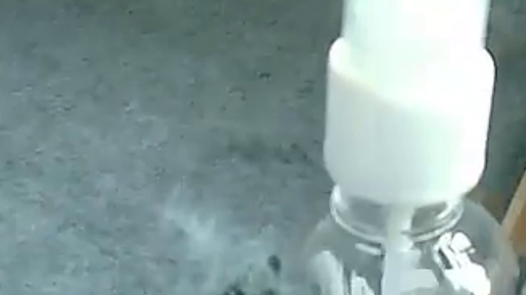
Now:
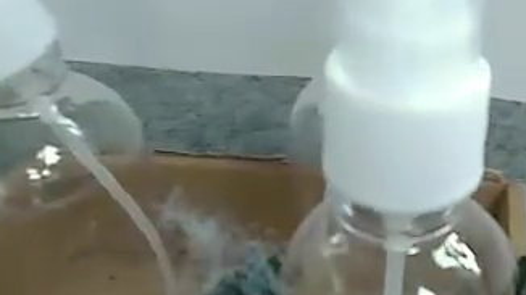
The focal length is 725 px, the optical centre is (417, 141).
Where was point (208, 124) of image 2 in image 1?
out of view
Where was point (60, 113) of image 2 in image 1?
out of view
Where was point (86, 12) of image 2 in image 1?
out of view
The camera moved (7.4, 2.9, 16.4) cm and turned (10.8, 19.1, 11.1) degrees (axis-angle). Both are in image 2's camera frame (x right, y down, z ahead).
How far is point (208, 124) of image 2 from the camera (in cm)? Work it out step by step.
In image 1: out of view, so can't triangulate
Depth: about 30.1 cm
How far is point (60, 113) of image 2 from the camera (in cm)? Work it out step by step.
In image 1: out of view, so can't triangulate
Depth: about 14.6 cm
